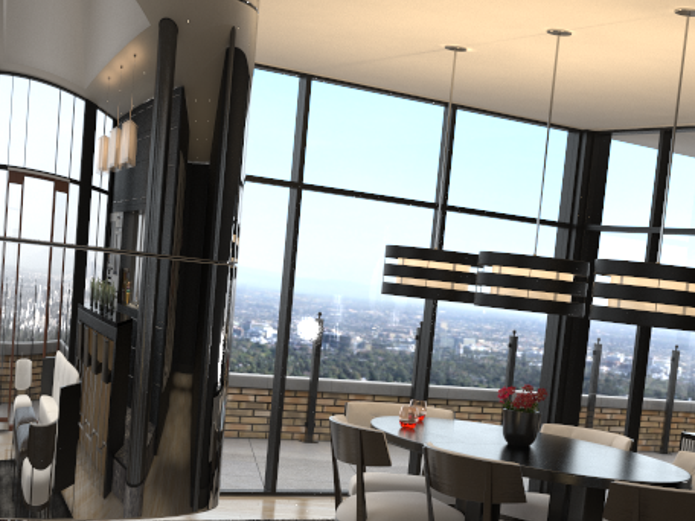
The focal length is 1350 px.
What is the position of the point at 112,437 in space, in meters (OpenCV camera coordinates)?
(-0.52, 0.39, 3.03)

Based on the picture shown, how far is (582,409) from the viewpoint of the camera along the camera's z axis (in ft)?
32.1

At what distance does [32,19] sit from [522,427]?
3920 millimetres

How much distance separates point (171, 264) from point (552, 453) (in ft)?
11.5

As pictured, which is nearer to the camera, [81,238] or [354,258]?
[81,238]

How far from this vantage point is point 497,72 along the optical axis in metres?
7.92

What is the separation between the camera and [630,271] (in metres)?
5.50

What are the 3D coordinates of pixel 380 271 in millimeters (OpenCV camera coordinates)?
(224, 79, 9286)

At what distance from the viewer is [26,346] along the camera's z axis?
9.68 feet

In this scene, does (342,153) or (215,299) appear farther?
(342,153)

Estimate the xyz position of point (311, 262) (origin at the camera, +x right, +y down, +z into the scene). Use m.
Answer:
(-0.23, 0.02, 9.04)

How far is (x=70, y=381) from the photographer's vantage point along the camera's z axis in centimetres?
298

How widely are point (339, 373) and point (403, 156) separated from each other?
60.5 inches

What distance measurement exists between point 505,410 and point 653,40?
6.15 ft

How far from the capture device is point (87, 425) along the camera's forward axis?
2998mm

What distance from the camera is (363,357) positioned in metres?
9.24

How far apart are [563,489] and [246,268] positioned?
312cm

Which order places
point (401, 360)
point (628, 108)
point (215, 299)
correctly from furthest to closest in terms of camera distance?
1. point (401, 360)
2. point (628, 108)
3. point (215, 299)

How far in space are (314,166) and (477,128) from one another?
4.24ft

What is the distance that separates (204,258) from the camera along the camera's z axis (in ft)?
10.4

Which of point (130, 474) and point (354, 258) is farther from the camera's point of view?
point (354, 258)

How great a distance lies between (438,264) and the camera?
710 centimetres

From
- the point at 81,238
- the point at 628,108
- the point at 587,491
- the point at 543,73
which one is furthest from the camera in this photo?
the point at 628,108
